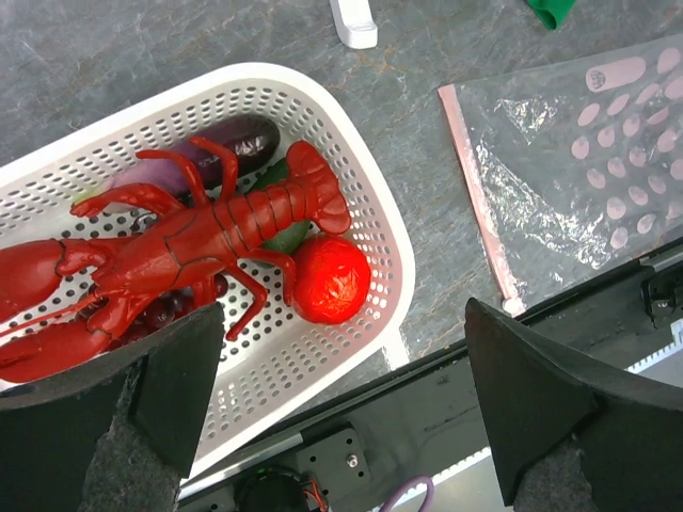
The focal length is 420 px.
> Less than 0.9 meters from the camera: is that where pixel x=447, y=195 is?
Yes
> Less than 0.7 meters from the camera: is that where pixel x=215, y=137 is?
Yes
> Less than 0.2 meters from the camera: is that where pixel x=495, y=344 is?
Yes
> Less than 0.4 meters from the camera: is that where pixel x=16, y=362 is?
Yes
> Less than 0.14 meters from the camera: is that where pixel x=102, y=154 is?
No
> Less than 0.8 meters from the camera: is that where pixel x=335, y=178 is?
Yes
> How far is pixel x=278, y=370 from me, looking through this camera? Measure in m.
Estimated at 0.364 meters.
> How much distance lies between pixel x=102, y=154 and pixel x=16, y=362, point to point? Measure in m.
The distance is about 0.157 meters.
